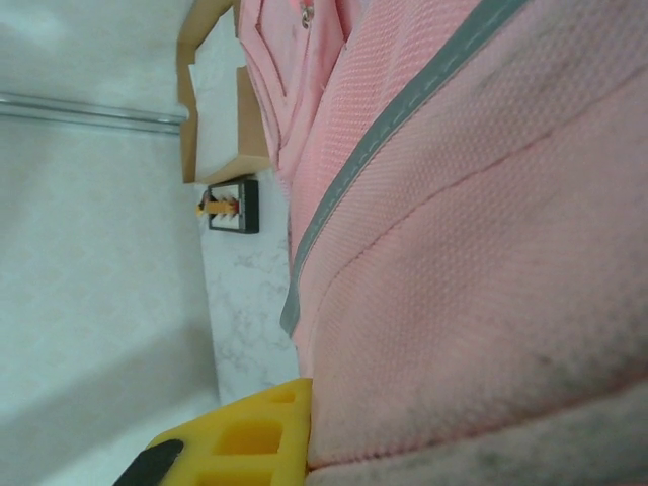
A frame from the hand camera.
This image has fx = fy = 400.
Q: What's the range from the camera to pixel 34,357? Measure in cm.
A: 60.1 cm.
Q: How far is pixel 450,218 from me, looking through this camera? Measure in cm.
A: 6.5 cm.
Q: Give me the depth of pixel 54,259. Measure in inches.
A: 25.2 in.
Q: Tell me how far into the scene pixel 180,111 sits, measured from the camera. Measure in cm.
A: 77.1 cm.
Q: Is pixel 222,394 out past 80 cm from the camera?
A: No.
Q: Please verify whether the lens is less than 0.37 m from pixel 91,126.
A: No.
